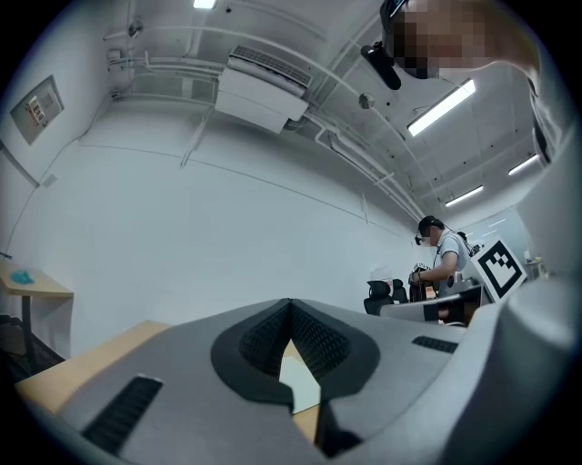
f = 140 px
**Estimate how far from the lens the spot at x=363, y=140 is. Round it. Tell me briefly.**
1.9 m, roughly.

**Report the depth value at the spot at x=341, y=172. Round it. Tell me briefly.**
2.3 m or so.

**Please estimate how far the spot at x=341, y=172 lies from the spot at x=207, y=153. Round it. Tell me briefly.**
Around 2.1 m.

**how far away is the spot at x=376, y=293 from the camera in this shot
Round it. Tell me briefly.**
Maybe 1.1 m.

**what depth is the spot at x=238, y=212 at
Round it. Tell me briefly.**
Somewhere near 1.2 m.

